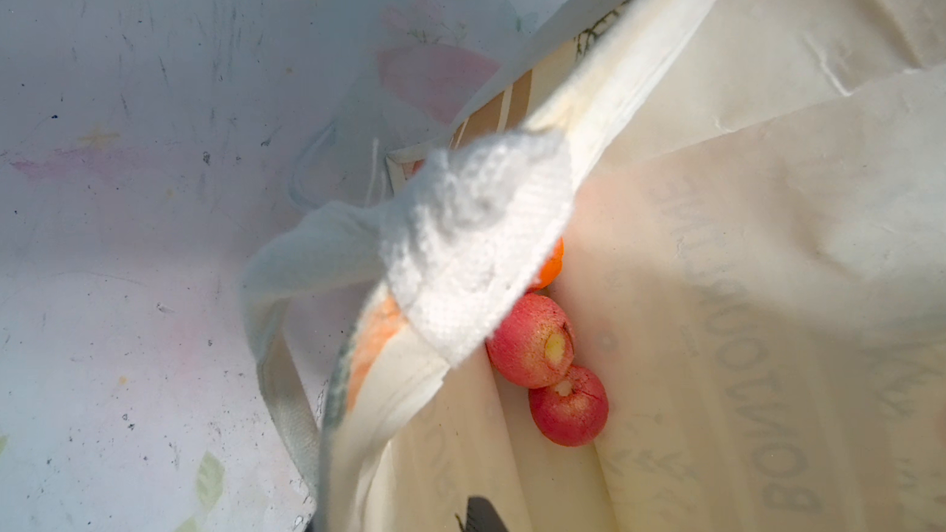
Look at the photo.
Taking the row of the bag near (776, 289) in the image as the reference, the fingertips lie below it.
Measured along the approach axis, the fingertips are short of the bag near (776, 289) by 12.6 centimetres.
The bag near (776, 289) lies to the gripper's right.
